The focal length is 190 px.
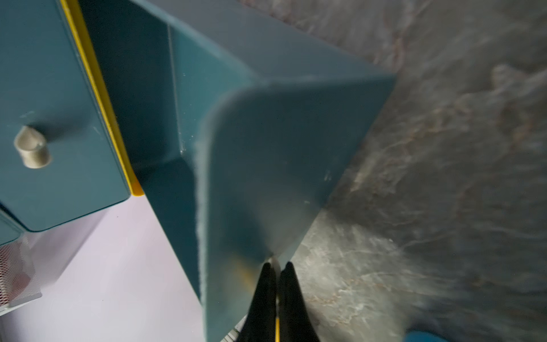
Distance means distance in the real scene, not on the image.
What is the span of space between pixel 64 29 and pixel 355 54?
14.8 centimetres

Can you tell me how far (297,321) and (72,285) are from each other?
0.687m

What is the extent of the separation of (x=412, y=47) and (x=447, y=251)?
0.067 metres

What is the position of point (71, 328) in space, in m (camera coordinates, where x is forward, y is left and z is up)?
(0.451, 0.477, -0.353)

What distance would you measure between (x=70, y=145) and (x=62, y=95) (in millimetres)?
37

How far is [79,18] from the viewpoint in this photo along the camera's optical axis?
0.104 m

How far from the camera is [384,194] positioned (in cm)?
8.1

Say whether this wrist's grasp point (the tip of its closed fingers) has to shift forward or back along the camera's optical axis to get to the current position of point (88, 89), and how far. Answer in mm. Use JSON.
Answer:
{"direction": "forward", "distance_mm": 29}

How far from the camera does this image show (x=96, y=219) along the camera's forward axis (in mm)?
529

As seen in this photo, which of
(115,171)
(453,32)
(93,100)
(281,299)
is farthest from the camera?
(115,171)

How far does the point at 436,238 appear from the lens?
0.071 metres

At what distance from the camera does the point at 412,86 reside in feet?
0.208

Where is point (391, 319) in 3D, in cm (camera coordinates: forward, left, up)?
(9.6, -5.9, -7.1)

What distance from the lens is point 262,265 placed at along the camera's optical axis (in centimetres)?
9.7

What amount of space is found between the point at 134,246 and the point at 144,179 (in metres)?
0.470

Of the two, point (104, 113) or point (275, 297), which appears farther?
point (104, 113)

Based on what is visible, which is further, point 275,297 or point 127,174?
point 127,174

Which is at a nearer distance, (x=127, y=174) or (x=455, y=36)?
(x=455, y=36)

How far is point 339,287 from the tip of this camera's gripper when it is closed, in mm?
48

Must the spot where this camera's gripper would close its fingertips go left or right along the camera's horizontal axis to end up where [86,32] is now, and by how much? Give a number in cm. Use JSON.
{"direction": "left", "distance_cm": 10.8}

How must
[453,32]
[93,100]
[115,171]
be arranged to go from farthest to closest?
[115,171], [93,100], [453,32]

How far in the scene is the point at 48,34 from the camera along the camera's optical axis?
10.0cm

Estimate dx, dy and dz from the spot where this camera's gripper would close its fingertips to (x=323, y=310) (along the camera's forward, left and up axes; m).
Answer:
(0.041, -0.035, -0.044)

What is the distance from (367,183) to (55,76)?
17.9cm

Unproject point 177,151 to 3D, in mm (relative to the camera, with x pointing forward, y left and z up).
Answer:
(230, 116, 17)

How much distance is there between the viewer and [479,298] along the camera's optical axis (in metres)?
0.066

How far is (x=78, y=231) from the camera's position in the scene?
1.659ft
